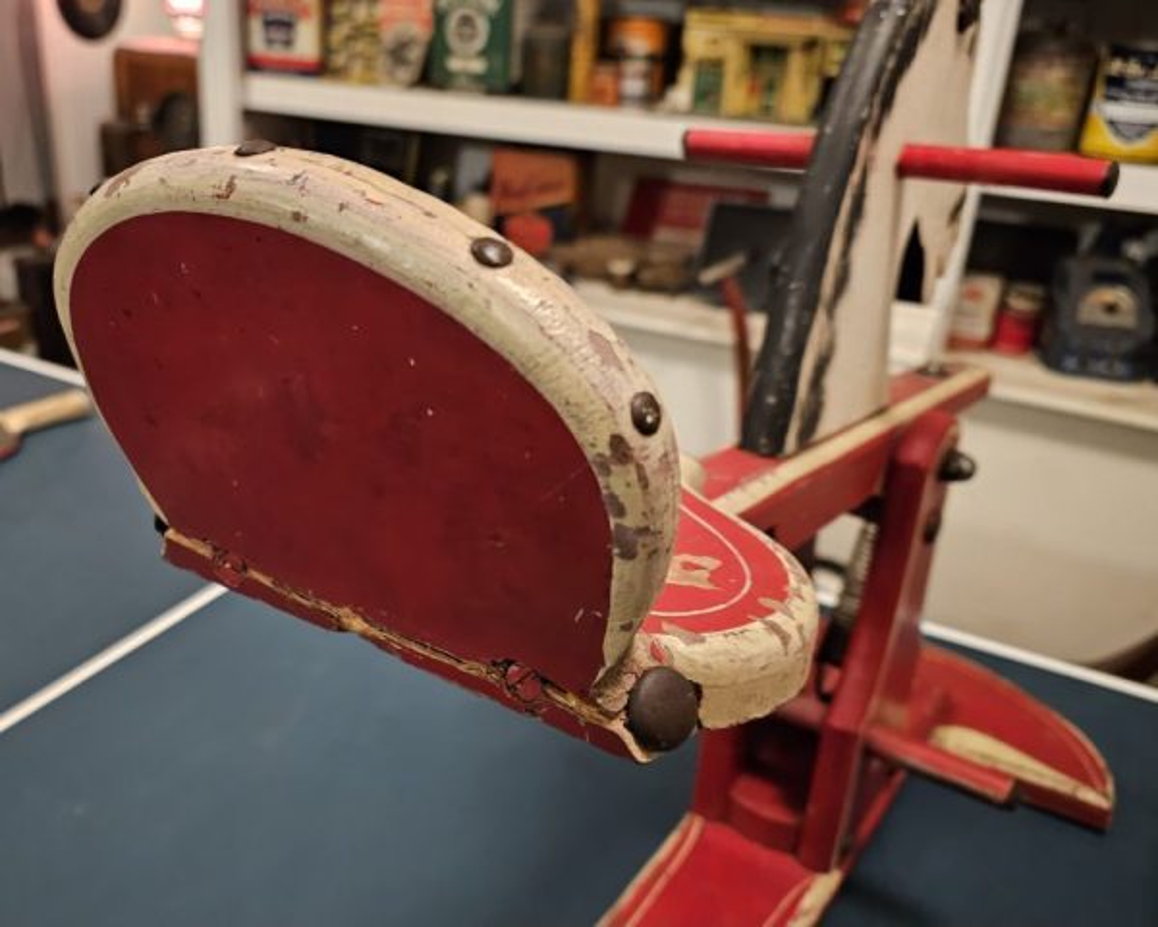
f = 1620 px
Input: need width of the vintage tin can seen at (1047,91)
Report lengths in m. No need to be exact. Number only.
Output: 0.1
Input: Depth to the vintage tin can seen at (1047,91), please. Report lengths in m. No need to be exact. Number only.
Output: 2.0
